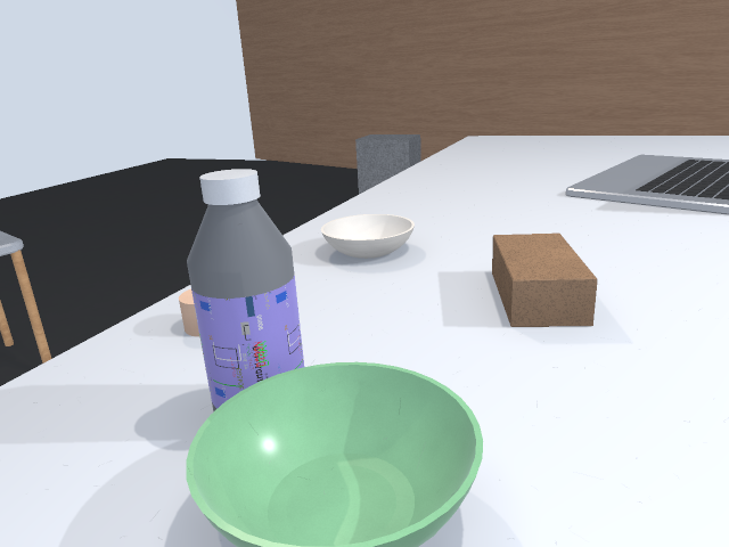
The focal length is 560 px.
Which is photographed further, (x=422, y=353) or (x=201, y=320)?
(x=422, y=353)

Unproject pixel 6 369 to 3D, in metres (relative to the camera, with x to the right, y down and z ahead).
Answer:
(-1.207, 0.324, 1.890)

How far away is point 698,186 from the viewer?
0.77 meters

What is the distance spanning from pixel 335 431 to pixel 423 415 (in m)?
0.05

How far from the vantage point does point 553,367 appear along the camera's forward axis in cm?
37.7

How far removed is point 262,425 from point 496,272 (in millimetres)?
291

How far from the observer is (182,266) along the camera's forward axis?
2.80 meters

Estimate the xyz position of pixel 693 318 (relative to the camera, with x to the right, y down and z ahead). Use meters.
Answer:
(0.253, 0.035, 0.432)

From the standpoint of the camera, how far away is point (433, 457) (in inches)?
10.83

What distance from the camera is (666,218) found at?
2.241ft

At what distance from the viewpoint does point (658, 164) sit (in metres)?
0.93

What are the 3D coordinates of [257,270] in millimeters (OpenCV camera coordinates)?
(-55, -1, 291)

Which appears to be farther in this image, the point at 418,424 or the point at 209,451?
the point at 418,424

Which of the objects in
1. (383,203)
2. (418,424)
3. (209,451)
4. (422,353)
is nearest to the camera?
(209,451)

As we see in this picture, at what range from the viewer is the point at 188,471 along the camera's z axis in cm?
23.6

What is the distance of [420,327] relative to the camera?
444mm

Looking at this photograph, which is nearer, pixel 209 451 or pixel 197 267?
pixel 209 451

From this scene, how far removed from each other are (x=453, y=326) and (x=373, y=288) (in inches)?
4.21

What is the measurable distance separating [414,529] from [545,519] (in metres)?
0.09

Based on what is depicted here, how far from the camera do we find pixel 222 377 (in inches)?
12.30

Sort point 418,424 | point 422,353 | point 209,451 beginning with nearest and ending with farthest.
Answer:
point 209,451
point 418,424
point 422,353

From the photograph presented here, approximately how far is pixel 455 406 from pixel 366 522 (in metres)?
0.07

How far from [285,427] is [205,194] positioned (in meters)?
0.13
